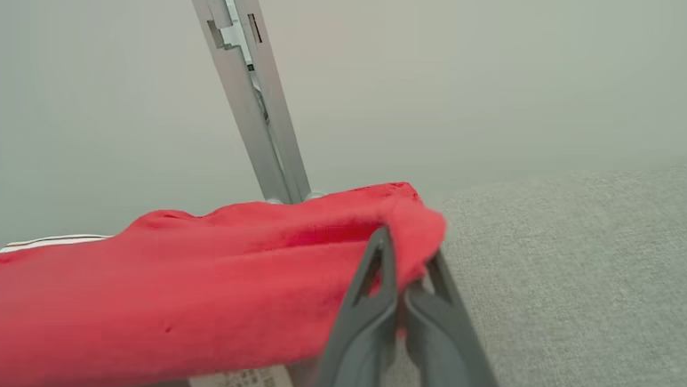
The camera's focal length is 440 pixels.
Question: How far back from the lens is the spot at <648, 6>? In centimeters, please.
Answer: ~51.3 centimetres.

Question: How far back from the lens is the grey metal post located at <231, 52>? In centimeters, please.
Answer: ~59.7 centimetres.

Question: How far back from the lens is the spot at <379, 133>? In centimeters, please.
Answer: ~62.9 centimetres.

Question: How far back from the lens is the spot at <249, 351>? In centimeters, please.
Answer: ~10.7 centimetres.

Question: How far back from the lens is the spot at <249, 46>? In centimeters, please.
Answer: ~59.1 centimetres.

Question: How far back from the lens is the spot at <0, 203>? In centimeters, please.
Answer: ~75.0 centimetres.

